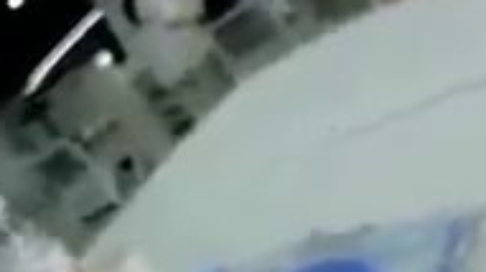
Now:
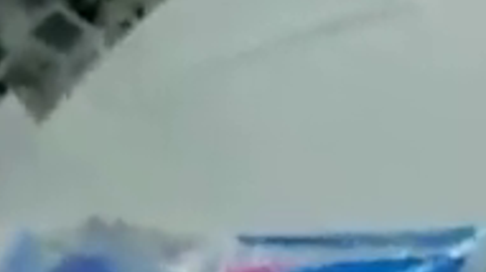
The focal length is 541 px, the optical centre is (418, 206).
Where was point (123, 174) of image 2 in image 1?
[292, 220]
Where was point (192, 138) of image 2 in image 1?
[375, 176]
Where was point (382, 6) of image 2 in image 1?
out of view
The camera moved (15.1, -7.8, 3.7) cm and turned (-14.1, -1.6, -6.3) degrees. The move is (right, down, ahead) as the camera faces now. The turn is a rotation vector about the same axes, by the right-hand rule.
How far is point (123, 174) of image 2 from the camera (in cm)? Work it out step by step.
Match in image 1: (292, 220)
Lens distortion: too large to triangulate
Estimated depth ≈ 38.7 cm
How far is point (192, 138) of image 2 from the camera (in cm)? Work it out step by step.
Match in image 1: (375, 176)
Lens distortion: too large to triangulate
Estimated depth ≈ 36.8 cm
